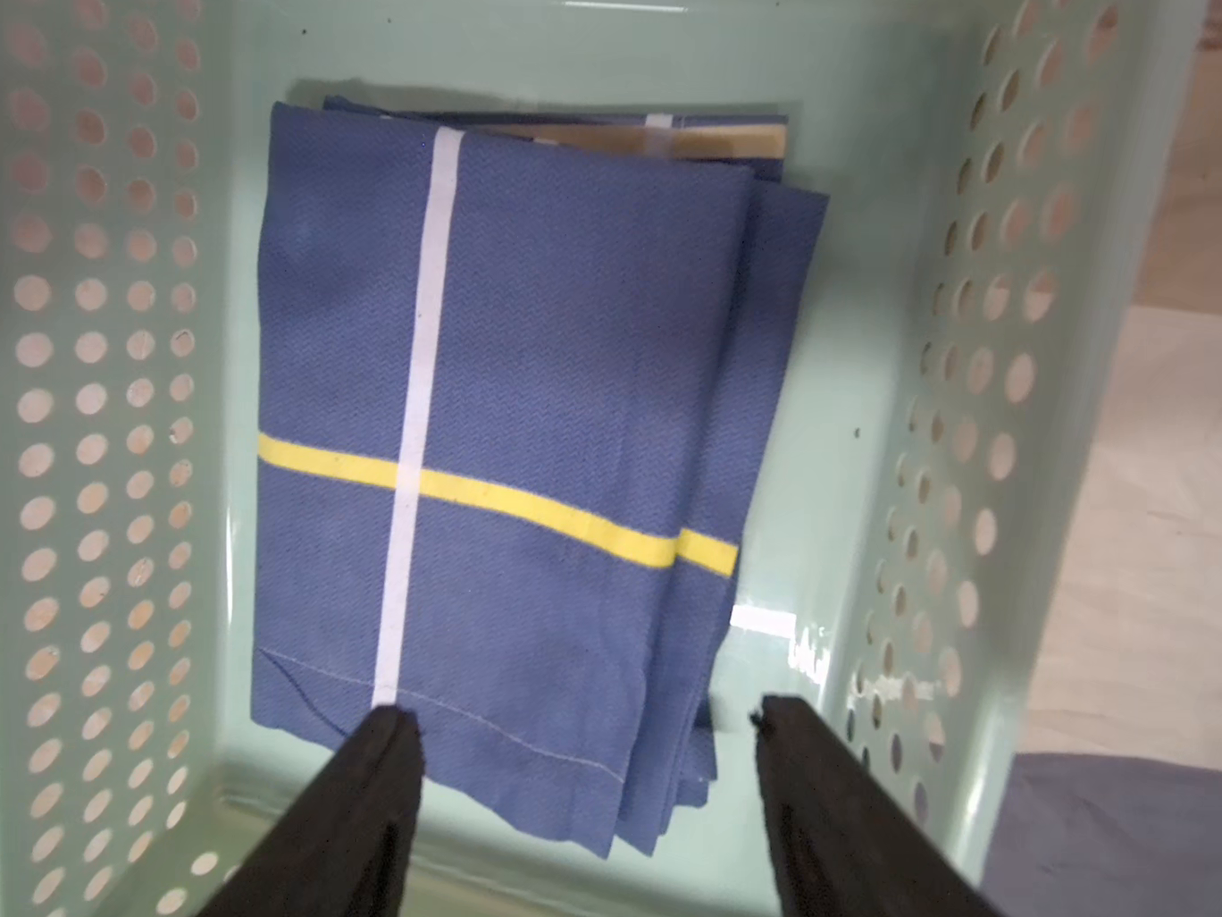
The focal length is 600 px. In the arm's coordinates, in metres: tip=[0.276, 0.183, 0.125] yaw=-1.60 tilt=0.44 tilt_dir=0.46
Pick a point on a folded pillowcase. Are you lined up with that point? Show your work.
Folded pillowcase: pixel (506, 455)
Spot straight below the gripper: (639, 568)
Error right in the picture ≈ -0.041 m
Error up in the picture ≈ 0.032 m
Picture right, in the arm's axes = (cos(yaw), sin(yaw)) = (cos(-1.60), sin(-1.60)) = (-0.029, -1.000)
Picture up, in the arm's axes = (-sin(yaw), cos(yaw)) = (1.000, -0.029)
Move = error right × picture right + error up × picture up = -0.041 × (-0.029, -1.000) + 0.032 × (1.000, -0.029) = (0.033, 0.040) m
New position = tip + move = (0.276, 0.183) + (0.033, 0.040) = (0.309, 0.223) m
Length of the move = √(0.033² + 0.040²) = 0.052 m
Lined up (within 0.02 m)? 0.052 ≥ 0.02, so no
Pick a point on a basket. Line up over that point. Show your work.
Basket: pixel (88, 344)
Spot straight below the gripper: (639, 568)
Error right in the picture ≈ -0.159 m
Error up in the picture ≈ 0.061 m
Picture right, in the arm's axes = (cos(yaw), sin(yaw)) = (cos(-1.60), sin(-1.60)) = (-0.029, -1.000)
Picture up, in the arm's axes = (-sin(yaw), cos(yaw)) = (1.000, -0.029)
Move = error right × picture right + error up × picture up = -0.159 × (-0.029, -1.000) + 0.061 × (1.000, -0.029) = (0.066, 0.157) m
New position = tip + move = (0.276, 0.183) + (0.066, 0.157) = (0.342, 0.340) m
Length of the move = √(0.066² + 0.157²) = 0.170 m
Lined up before moving (within 0.02 m)? 0.170 ≥ 0.02, so no
